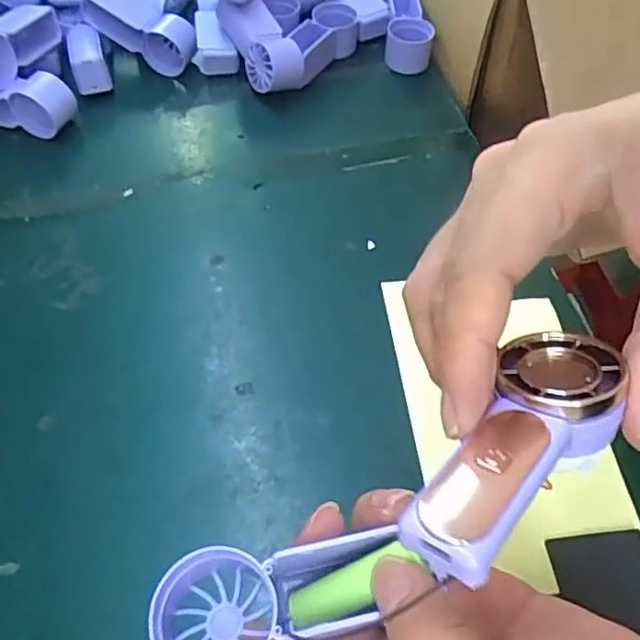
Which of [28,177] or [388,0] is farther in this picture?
[388,0]

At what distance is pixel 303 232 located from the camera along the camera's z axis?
0.44 meters

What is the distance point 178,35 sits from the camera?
0.52 meters

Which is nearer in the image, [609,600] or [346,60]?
[609,600]

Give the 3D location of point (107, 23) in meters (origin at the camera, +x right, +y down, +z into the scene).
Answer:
(-0.177, -0.248, 0.522)

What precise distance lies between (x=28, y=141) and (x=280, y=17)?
234 millimetres

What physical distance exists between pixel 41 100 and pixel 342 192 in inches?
9.25

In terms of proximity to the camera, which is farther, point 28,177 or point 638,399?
point 28,177

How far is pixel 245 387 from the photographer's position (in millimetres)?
372

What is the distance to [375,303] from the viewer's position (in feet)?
1.34

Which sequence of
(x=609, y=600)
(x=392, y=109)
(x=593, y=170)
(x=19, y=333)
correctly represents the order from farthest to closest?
(x=392, y=109) → (x=19, y=333) → (x=609, y=600) → (x=593, y=170)

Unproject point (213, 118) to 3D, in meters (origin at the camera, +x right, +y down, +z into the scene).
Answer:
(-0.087, -0.164, 0.510)

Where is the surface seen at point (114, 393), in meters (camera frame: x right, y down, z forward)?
(-0.120, 0.043, 0.369)

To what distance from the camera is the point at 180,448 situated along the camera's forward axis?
35.2 centimetres

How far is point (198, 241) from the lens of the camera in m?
0.44

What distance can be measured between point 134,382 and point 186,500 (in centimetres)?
8.0

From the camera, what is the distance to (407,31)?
0.53 m

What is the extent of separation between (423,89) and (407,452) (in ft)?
1.10

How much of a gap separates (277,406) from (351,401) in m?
0.04

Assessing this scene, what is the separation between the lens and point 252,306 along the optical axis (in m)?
0.41

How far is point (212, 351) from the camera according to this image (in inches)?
15.25

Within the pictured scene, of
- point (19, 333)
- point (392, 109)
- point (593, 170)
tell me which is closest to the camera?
point (593, 170)

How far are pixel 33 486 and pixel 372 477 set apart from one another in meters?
0.18
